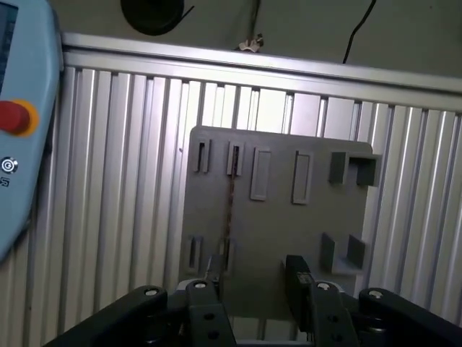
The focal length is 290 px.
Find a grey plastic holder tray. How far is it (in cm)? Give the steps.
Location: (300, 188)
Endpoints: (269, 317), (286, 135)
Apparent size = √((286 - 269)² + (317 - 135)²) = 183 px
Actual size ≈ 21.3 cm
Depth = focal length × actual size / apparent size = 290 × 21.3 / 183 = 33.8 cm
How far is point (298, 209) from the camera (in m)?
0.32
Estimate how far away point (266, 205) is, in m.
0.32
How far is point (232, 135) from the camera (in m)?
0.31
